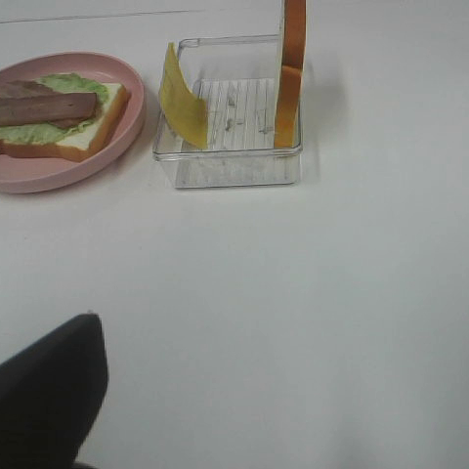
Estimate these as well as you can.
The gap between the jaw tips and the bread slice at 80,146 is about 425 mm.
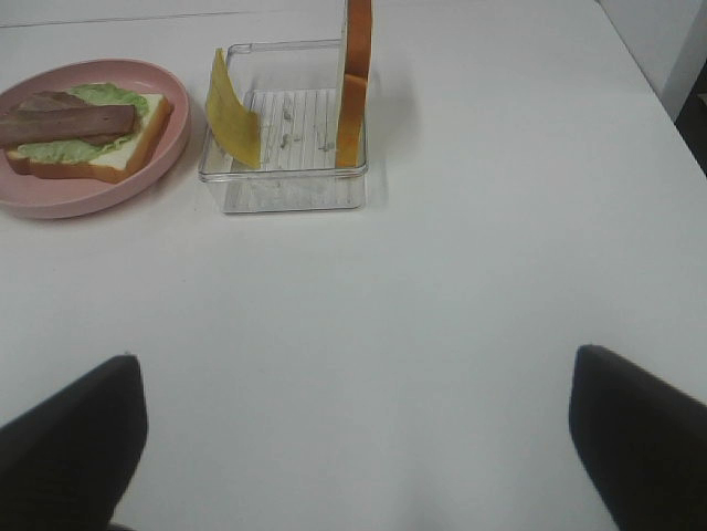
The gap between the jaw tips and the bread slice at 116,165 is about 425 mm.
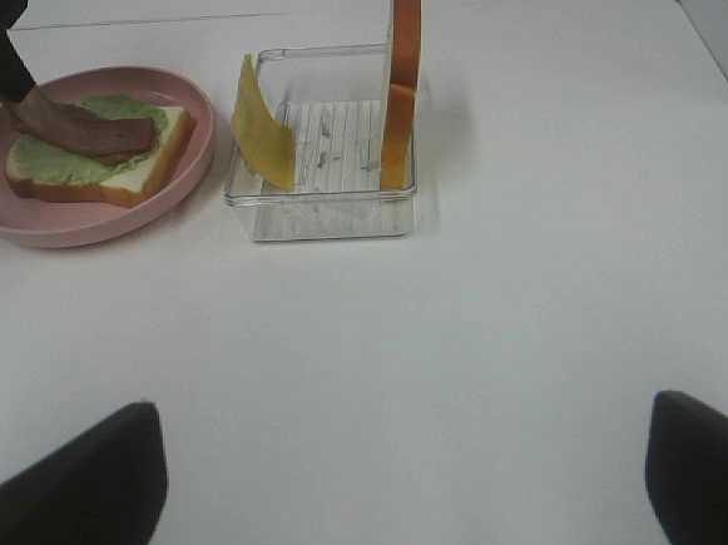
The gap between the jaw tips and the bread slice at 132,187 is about 422 mm.
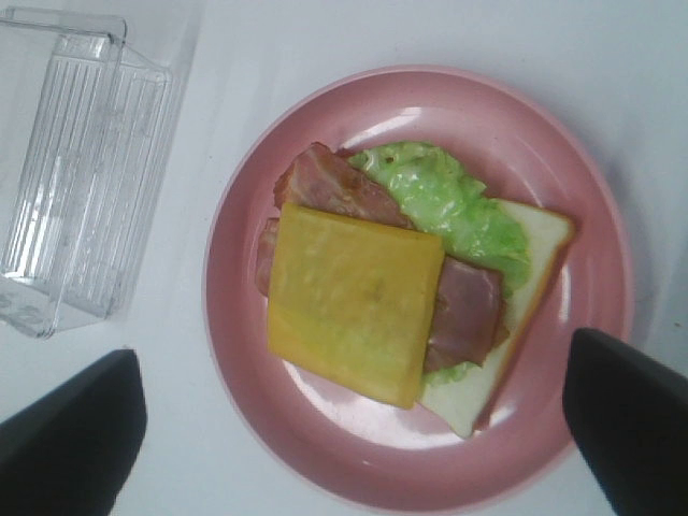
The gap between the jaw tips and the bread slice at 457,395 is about 143 mm.
